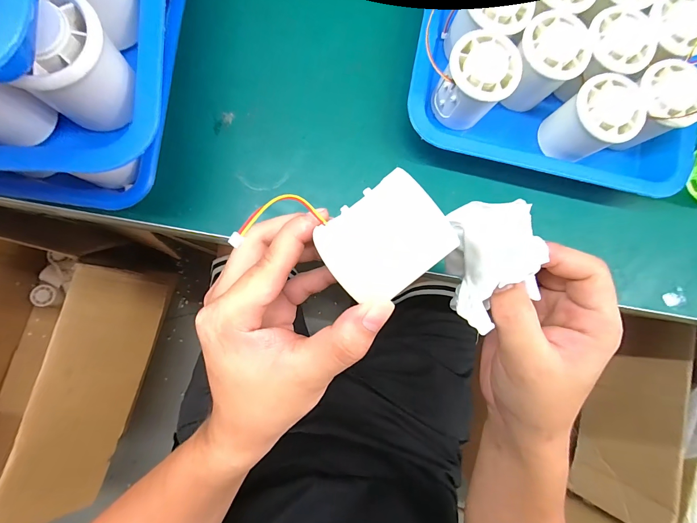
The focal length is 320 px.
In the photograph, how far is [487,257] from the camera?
175 millimetres

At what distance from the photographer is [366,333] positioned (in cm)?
14.9

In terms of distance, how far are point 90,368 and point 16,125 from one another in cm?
56.7

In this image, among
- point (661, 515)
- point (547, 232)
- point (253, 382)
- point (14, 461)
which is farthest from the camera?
point (661, 515)

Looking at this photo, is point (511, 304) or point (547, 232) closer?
point (511, 304)

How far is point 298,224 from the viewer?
6.56 inches

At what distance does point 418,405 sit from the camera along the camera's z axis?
443 millimetres

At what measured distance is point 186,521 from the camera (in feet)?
0.679

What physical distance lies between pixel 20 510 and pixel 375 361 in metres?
0.635

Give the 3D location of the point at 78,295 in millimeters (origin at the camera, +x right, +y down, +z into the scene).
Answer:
(-471, 60, 554)

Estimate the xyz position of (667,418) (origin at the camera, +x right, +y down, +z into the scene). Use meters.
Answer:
(0.636, 0.313, 0.635)

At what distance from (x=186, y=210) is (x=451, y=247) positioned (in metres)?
0.227

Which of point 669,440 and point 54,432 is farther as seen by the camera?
point 669,440

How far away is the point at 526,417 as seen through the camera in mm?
190

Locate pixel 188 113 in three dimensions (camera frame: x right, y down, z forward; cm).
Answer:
(-14.0, -12.9, 27.7)

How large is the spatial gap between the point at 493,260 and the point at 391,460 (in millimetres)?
319

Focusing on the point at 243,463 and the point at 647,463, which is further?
the point at 647,463

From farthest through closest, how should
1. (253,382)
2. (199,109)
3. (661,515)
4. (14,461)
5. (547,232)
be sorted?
1. (661,515)
2. (14,461)
3. (547,232)
4. (199,109)
5. (253,382)

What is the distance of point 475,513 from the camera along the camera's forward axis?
265mm

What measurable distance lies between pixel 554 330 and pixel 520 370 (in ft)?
0.117

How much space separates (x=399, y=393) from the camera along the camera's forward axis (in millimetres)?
457

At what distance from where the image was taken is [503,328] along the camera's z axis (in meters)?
0.180

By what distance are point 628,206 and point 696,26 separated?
0.482 feet
